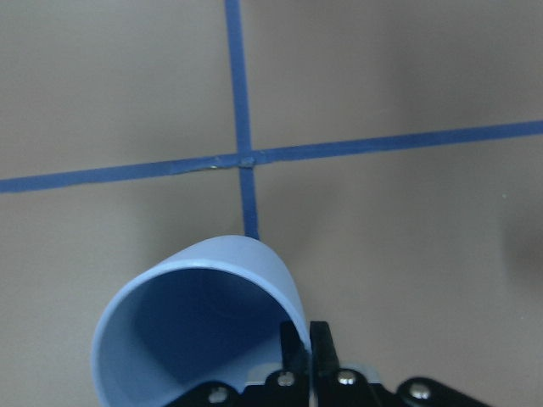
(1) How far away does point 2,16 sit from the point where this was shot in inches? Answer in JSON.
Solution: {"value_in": 9.9}
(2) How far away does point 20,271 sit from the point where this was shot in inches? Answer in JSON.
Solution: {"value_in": 10.2}
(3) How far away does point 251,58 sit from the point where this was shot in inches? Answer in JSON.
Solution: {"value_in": 10.1}
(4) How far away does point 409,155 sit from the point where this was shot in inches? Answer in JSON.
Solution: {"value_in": 10.5}
